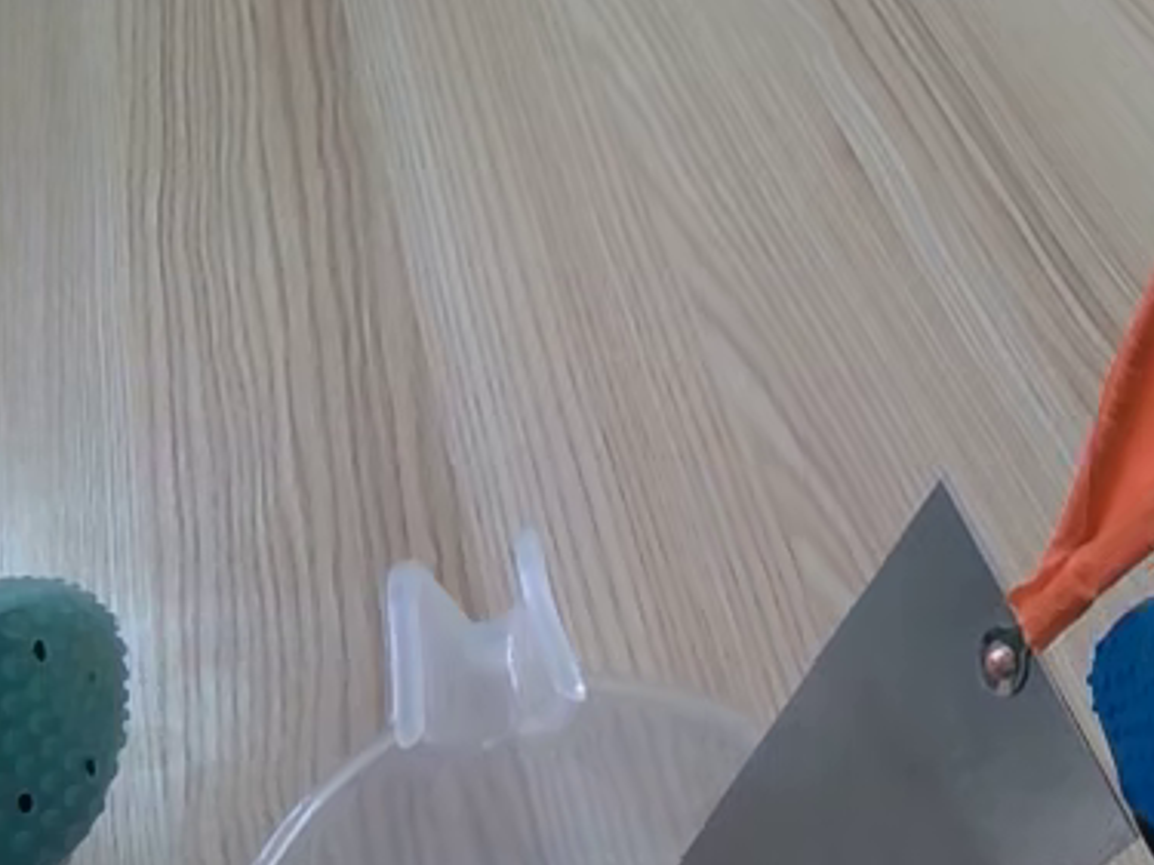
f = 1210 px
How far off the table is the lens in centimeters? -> 25 cm.
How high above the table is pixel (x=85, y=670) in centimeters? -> 16 cm.
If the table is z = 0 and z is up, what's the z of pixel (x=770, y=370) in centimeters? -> 0 cm.
